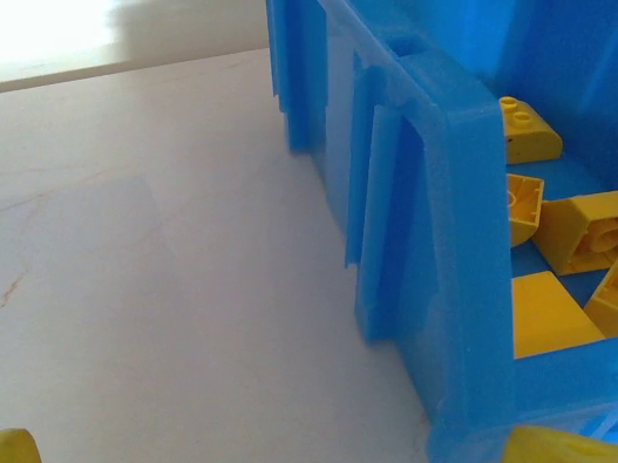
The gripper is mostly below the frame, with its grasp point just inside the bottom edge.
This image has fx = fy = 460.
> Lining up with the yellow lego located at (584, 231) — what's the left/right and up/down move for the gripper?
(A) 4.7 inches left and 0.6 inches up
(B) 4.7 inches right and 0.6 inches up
(B) 4.7 inches right and 0.6 inches up
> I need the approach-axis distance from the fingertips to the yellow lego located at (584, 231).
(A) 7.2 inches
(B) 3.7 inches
(B) 3.7 inches
